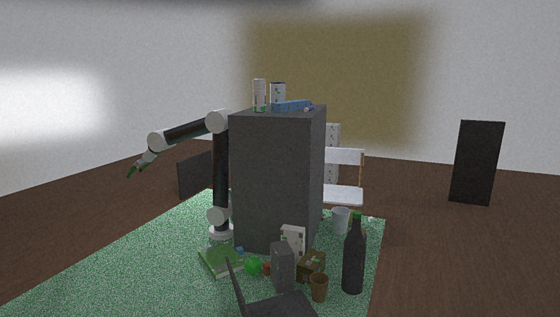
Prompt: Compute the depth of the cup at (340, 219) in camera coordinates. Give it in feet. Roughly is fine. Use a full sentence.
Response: The estimated depth of the cup at (340, 219) from the camera is 5ft.

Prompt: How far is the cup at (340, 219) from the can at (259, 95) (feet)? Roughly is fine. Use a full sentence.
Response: The distance of the cup at (340, 219) from the can at (259, 95) is about 2ft.

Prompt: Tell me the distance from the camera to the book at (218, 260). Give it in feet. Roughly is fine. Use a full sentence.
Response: In camera coordinates, the book at (218, 260) has a depth of 4ft.

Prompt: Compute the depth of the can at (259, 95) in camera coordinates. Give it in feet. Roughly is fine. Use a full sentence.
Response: Relative to the camera, the can at (259, 95) sits at a depth of 4ft.

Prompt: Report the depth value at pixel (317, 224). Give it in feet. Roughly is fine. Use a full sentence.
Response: The distance between the lens and pixel (317, 224) is 5ft.

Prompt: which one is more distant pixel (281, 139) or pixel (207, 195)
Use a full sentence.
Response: Of the pair pixel (281, 139) and pixel (207, 195), the one farther out is pixel (207, 195).

